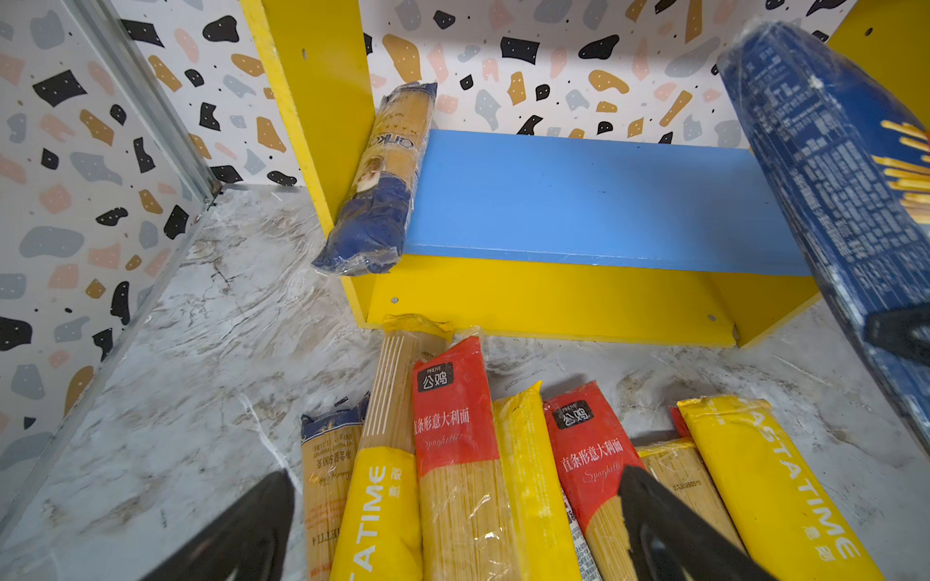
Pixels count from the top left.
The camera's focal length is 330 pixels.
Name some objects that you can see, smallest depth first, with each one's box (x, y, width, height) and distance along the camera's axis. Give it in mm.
1. red spaghetti package: [412, 336, 108, 245]; 249 mm
2. yellow pasta package: [331, 315, 121, 266]; 252 mm
3. yellow pasta package: [493, 382, 89, 199]; 252 mm
4. yellow pasta package: [679, 396, 204, 185]; 270 mm
5. red spaghetti package: [544, 382, 100, 199]; 313 mm
6. yellow pasta package: [636, 438, 107, 111]; 315 mm
7. blue and yellow shelf: [242, 0, 688, 347]; 315 mm

